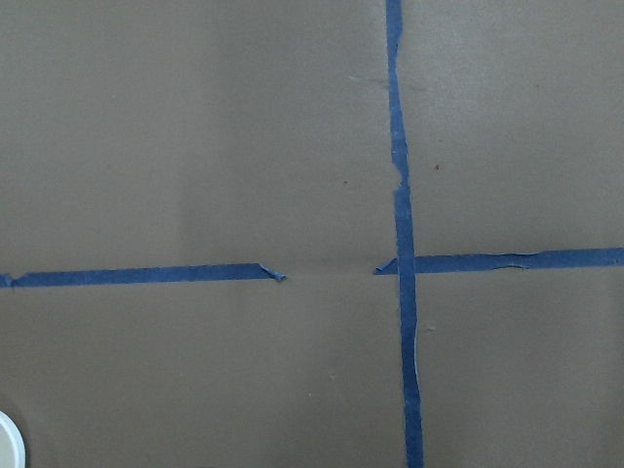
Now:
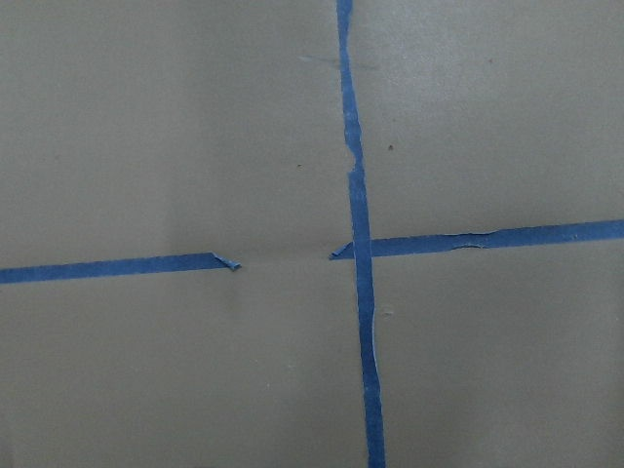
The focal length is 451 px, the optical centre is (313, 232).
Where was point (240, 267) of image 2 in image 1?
[286, 279]
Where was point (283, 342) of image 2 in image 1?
[325, 353]
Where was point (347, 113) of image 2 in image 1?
[394, 132]
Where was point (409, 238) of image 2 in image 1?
[452, 256]
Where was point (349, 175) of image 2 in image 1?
[395, 192]
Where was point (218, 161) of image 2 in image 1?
[267, 175]
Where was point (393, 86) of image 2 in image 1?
[440, 107]
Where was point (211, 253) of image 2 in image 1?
[257, 264]
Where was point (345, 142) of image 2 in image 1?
[392, 161]
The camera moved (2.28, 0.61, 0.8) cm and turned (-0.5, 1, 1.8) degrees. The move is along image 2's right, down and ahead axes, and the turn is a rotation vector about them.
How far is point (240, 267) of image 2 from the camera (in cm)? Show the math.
Match in image 1: (286, 279)
Lens distortion: small
With the camera's turn undone = (286, 279) rotated by (0.5, -1, -1.8) degrees = (280, 276)
Shift in x = 280 - 240 = 40 px
Pixels from centre = 280 - 313 = -33 px
Depth = (focal length · move right - pixels from centre · move ahead) / shift = (451 · 2.28 - (-33) · 0.8) / 40 = (1028.28 - (-26.4)) / 40 = 1054.68 / 40 = 26.4 cm
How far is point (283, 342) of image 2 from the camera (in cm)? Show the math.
Match in image 1: (325, 353)
Lens distortion: small
With the camera's turn undone = (325, 353) rotated by (0.5, -1, -1.8) degrees = (321, 348)
Shift in x = 321 - 283 = 38 px
Pixels from centre = 321 - 313 = 8 px
Depth = (focal length · move right - pixels from centre · move ahead) / shift = (451 · 2.28 - 8 · 0.8) / 38 = (1028.28 - 6.4) / 38 = 1021.88 / 38 = 26.9 cm
